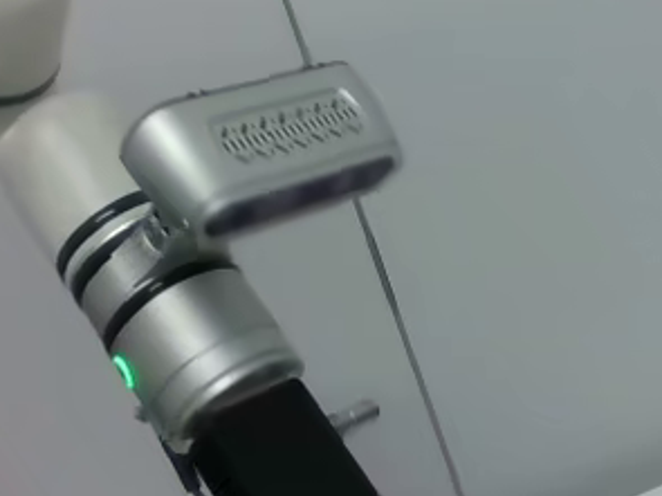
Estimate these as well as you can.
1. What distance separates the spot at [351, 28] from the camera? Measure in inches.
32.2 inches, roughly.
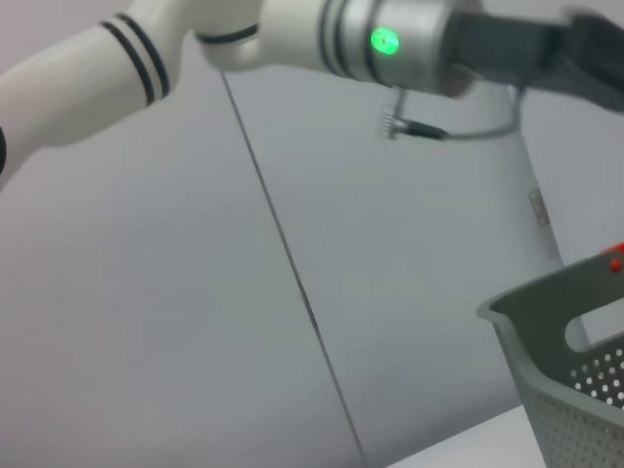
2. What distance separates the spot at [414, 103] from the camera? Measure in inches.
33.5 inches, roughly.
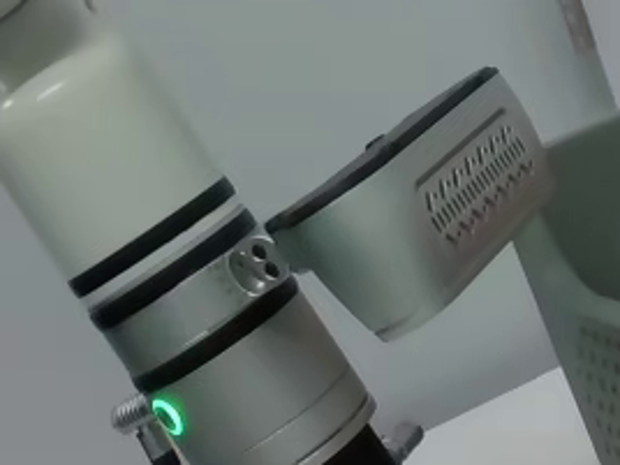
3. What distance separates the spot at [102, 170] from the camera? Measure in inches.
17.0 inches, roughly.
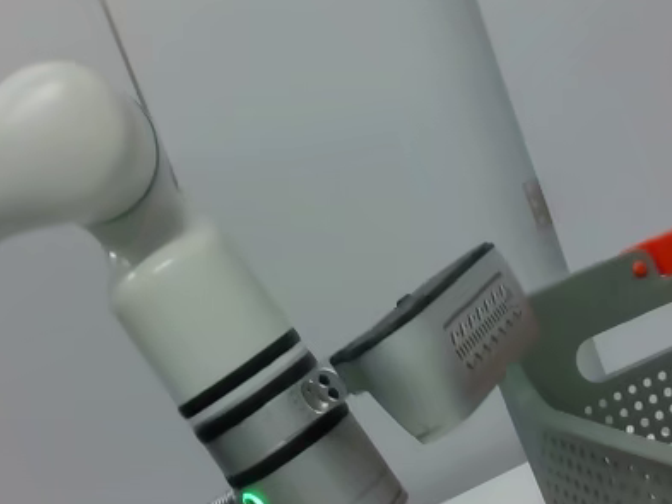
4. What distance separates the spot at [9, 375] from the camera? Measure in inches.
31.6 inches, roughly.
